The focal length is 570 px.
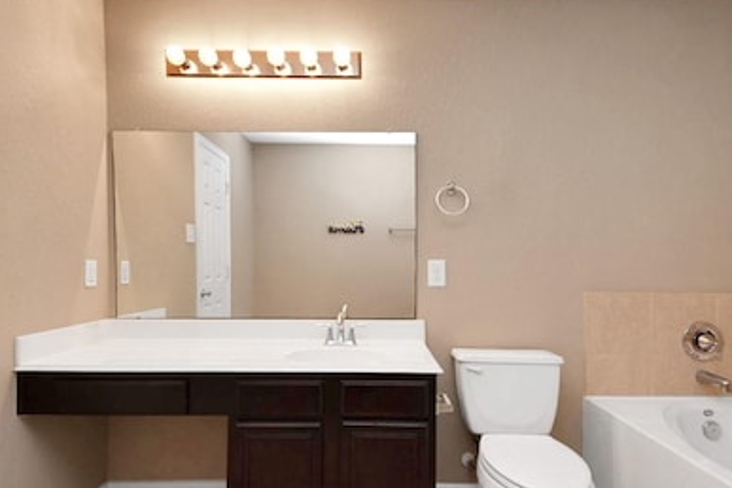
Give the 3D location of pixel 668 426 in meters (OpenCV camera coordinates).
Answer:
(1.17, 0.71, 2.18)

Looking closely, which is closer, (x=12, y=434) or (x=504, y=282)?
(x=12, y=434)

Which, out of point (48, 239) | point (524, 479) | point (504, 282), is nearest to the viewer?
point (524, 479)

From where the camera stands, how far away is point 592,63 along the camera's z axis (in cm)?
261

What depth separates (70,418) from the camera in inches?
92.3

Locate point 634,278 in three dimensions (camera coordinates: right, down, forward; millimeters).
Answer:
(1215, 162, 2585)

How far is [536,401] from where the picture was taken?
230 cm

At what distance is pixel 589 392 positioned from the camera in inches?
101

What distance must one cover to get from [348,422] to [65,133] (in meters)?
1.58

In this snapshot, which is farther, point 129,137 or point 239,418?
point 129,137

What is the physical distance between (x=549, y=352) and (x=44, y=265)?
208 centimetres

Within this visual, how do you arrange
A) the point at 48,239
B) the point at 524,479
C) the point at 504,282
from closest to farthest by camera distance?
the point at 524,479 < the point at 48,239 < the point at 504,282

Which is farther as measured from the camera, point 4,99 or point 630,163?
point 630,163

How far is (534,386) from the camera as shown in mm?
2308

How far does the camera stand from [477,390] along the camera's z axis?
2323 millimetres

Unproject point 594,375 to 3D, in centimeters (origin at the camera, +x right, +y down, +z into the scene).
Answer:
(103, 60, 256)

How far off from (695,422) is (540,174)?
4.03 feet

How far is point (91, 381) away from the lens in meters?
2.00

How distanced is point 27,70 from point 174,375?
3.91ft

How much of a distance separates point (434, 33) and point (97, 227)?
1725 mm

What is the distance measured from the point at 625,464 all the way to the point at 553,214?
1079 millimetres

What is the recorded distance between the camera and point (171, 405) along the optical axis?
1.99 metres

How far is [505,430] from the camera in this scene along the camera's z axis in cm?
231
